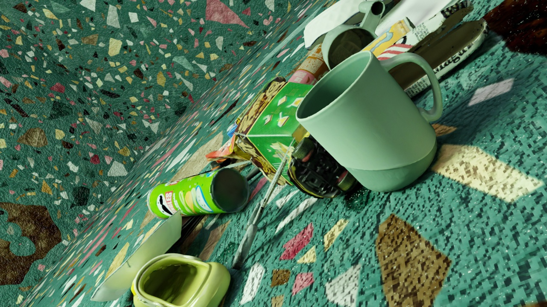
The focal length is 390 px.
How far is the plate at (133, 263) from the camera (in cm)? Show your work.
Edges: (93, 301), (180, 215)
True size across the view ~ 20.3 cm
Size in the image = sqrt((180 - 93)**2 + (301 - 215)**2) = 122 px
Distance = focal length * true size / size in the image = 390 * 20.3 / 122 = 64.9 cm
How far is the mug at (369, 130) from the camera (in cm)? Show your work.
Edges: (331, 69), (429, 166)
True size across the view ~ 12.1 cm
Size in the image = sqrt((429 - 331)**2 + (166 - 69)**2) = 138 px
Distance = focal length * true size / size in the image = 390 * 12.1 / 138 = 34.2 cm
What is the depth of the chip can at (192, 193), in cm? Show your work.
Edges: (147, 197), (249, 188)
True size across the view ~ 17.7 cm
Size in the image = sqrt((249 - 147)**2 + (197 - 188)**2) = 102 px
Distance = focal length * true size / size in the image = 390 * 17.7 / 102 = 67.7 cm
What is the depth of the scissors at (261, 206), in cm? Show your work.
Edges: (293, 138), (237, 270)
True size across the view ~ 16.4 cm
Size in the image = sqrt((293 - 237)**2 + (270 - 138)**2) = 143 px
Distance = focal length * true size / size in the image = 390 * 16.4 / 143 = 44.7 cm
